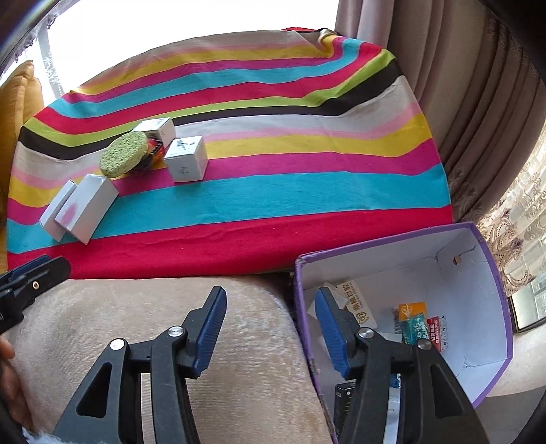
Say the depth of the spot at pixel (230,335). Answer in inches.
4.7 inches
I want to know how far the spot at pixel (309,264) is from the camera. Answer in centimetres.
19.5 centimetres
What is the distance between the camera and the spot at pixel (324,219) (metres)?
0.211 metres
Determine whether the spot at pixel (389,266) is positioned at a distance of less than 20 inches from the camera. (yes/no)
yes
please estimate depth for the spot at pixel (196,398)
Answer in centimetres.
7.9 centimetres
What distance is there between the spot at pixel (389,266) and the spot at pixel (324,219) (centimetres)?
15.5 centimetres
